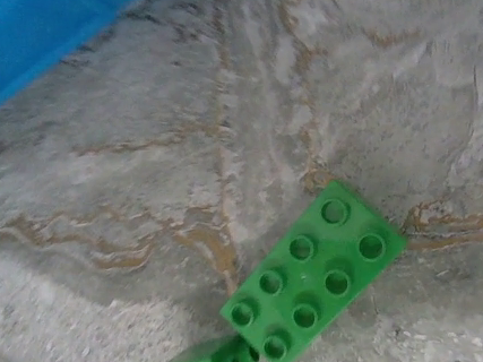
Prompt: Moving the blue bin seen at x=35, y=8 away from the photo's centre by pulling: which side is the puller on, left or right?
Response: left

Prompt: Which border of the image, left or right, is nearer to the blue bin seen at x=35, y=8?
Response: left

